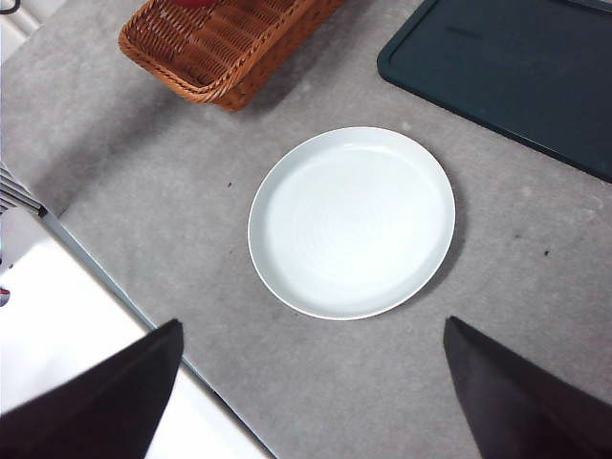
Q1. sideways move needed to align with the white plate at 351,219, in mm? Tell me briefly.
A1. Just about 34 millimeters right.

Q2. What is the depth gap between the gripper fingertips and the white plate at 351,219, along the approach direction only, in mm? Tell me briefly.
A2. About 266 millimeters.

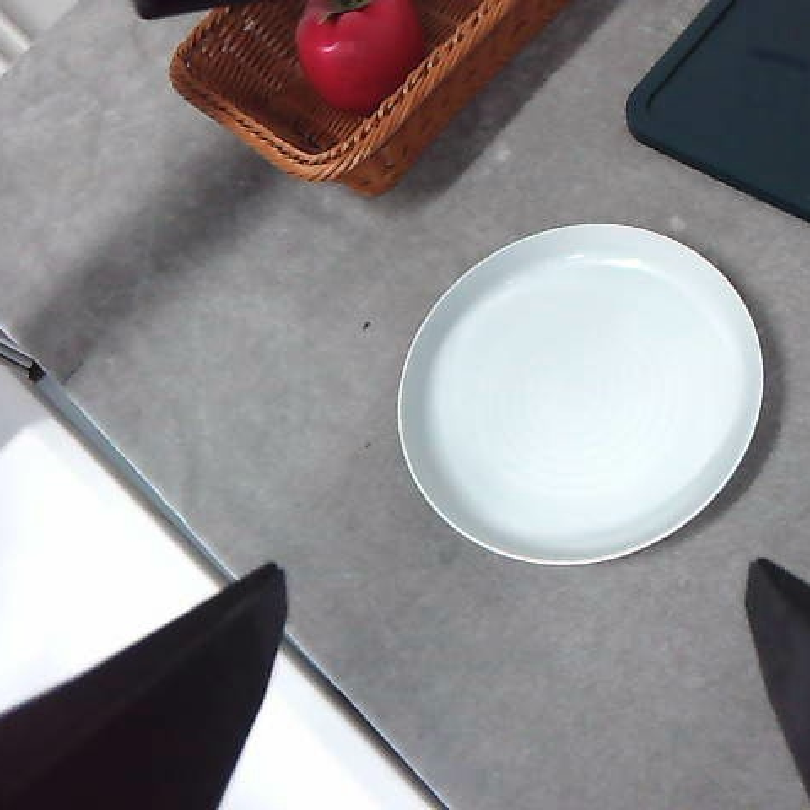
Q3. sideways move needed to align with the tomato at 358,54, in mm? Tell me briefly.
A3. Just about 96 millimeters left.

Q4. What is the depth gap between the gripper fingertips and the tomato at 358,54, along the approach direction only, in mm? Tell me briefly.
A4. About 405 millimeters.

